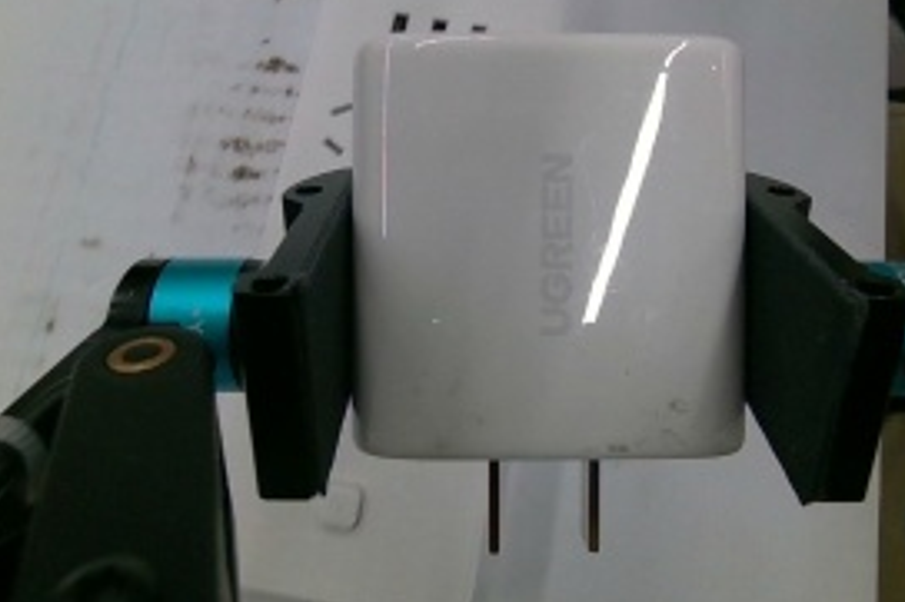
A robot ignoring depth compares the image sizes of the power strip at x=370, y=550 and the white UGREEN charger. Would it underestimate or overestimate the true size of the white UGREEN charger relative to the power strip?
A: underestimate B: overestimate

B

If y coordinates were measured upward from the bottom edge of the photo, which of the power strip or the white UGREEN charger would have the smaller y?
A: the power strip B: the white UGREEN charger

A

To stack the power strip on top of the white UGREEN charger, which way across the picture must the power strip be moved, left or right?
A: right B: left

A

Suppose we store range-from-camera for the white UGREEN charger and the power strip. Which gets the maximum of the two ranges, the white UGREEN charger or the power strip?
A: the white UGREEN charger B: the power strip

B

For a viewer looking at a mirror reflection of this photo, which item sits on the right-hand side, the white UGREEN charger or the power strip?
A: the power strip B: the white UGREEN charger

A

